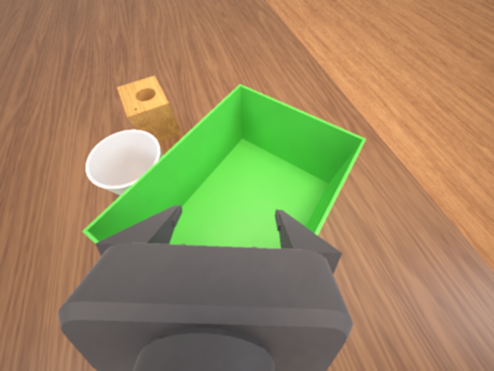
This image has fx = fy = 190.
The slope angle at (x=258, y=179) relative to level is 0°.
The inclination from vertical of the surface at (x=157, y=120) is 0°.
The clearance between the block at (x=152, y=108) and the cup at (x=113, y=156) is 5 cm.
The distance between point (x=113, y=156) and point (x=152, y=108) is 10 cm.
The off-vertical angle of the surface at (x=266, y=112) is 0°.
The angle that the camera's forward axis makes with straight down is 28°.
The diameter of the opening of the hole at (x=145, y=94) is 3 cm.
